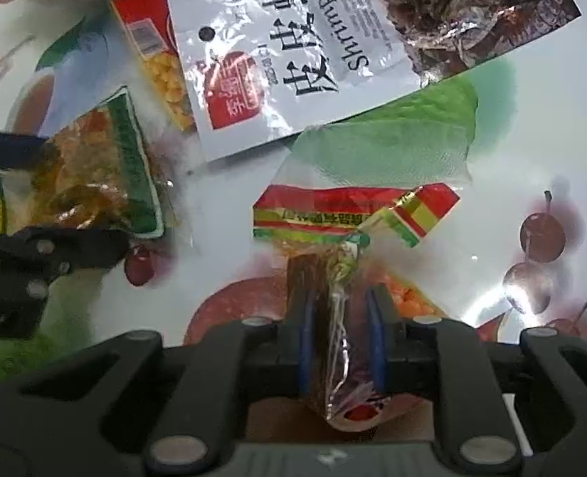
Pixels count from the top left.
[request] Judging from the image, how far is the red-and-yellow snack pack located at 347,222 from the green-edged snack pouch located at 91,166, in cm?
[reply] 14.1 centimeters
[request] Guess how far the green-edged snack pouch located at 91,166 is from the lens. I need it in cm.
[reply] 23.3 centimeters
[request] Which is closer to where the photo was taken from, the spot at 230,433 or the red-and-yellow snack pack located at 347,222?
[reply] the spot at 230,433
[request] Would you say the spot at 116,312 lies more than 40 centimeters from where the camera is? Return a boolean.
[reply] false
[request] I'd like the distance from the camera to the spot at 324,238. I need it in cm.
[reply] 14.5 centimeters
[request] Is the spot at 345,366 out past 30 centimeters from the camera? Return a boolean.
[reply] false
